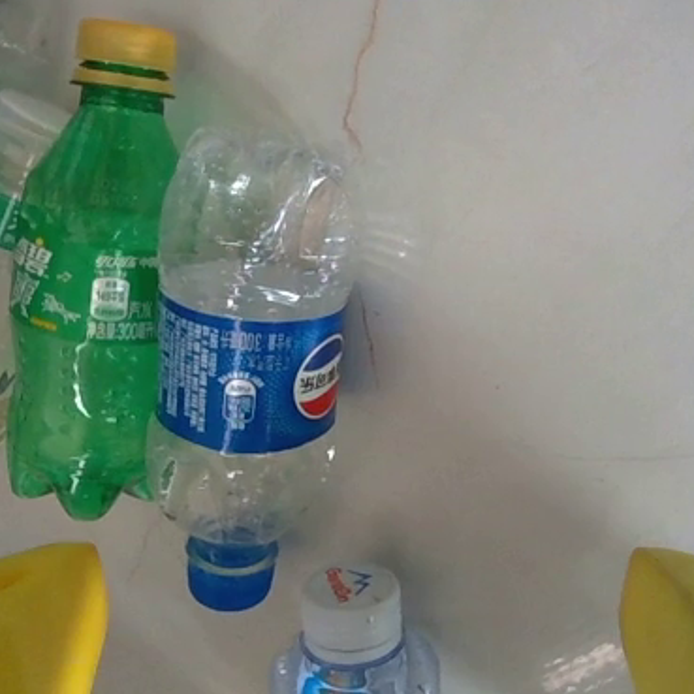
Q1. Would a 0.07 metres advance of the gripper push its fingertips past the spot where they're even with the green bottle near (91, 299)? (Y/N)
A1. N

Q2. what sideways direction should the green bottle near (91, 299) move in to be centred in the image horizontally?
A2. right

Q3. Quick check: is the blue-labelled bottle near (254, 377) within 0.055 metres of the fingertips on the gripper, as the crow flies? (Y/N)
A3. N

